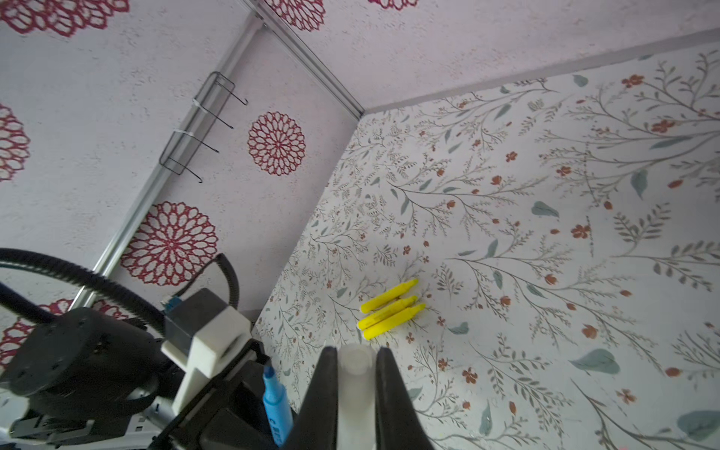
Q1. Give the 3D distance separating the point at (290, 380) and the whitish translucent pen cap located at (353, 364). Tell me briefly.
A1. About 53.3 centimetres.

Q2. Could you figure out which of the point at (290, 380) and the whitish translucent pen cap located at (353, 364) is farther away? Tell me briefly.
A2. The point at (290, 380), I'd say.

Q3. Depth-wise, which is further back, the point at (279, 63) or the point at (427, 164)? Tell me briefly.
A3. The point at (279, 63) is the farther one.

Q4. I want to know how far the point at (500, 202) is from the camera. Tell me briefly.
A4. 36.7 centimetres.

